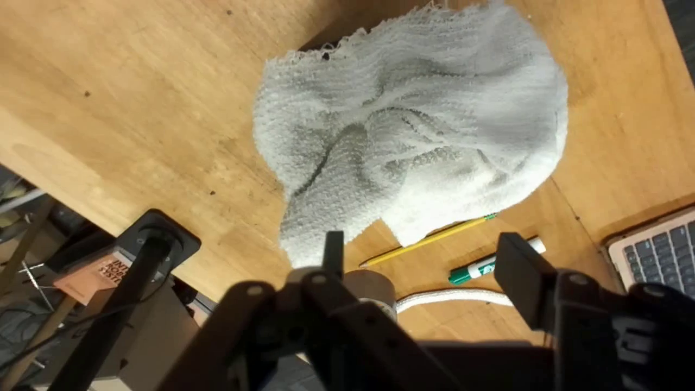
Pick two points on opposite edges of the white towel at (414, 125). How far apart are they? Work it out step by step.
Actual size ≈ 18.2 cm
Opposite edges: (276, 173), (563, 75)
Size in pixels = sqrt((563 - 276)^2 + (173 - 75)^2) = 303 px
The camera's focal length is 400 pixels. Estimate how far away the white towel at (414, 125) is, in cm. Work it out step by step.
Distance from the camera = focal length * actual size / size in pixels = 400 * 18.2 / 303 = 24.0 cm
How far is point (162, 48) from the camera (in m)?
0.363
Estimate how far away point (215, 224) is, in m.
0.486
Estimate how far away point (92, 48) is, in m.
0.365
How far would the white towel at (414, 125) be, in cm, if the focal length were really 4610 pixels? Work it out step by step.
Distance from the camera = focal length * actual size / size in pixels = 4610 * 18.2 / 303 = 276.9 cm
